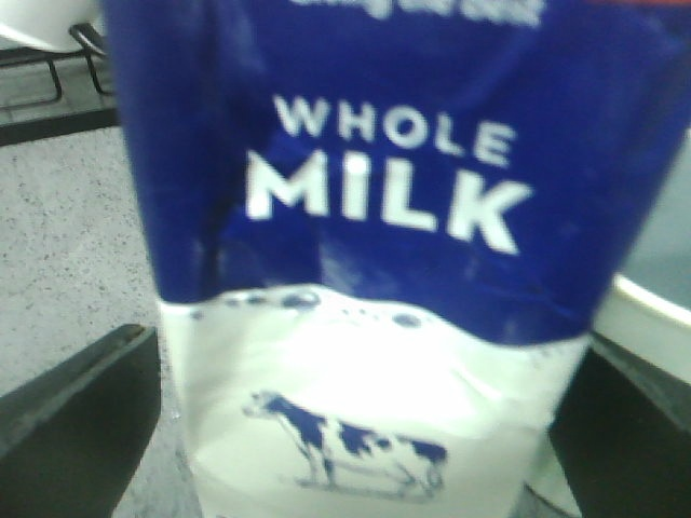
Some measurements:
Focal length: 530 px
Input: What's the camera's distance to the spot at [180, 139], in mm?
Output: Somewhere near 65mm.
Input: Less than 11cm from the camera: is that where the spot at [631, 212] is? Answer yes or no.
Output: Yes.
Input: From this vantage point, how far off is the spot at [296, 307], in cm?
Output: About 7.6cm.
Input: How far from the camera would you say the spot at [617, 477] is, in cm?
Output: Depth: 7.7cm.
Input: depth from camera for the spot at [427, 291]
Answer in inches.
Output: Approximately 2.8in.
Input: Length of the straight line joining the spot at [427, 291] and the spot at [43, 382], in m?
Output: They're about 0.054m apart.
